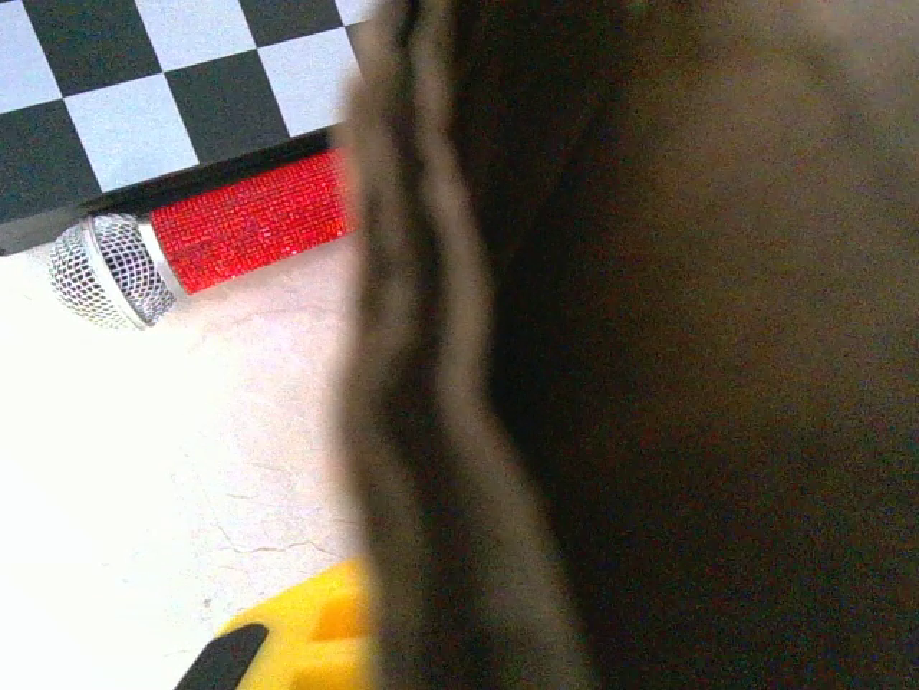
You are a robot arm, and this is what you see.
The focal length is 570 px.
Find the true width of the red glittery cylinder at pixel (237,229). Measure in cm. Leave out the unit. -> 3.6
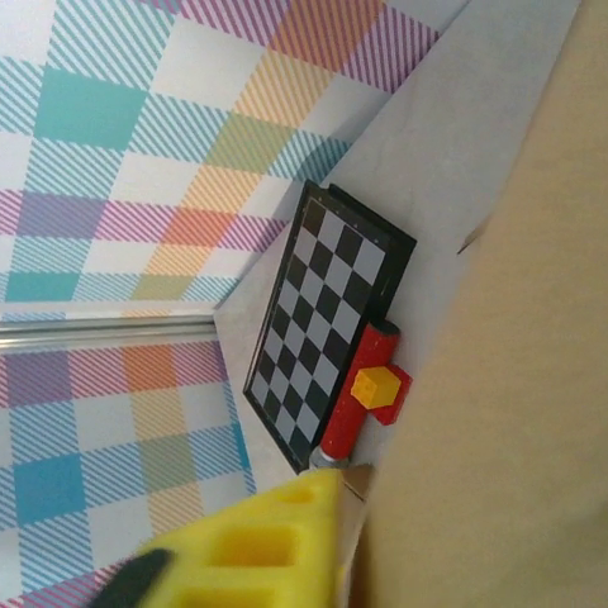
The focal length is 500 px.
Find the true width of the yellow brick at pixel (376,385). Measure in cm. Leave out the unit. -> 5.0
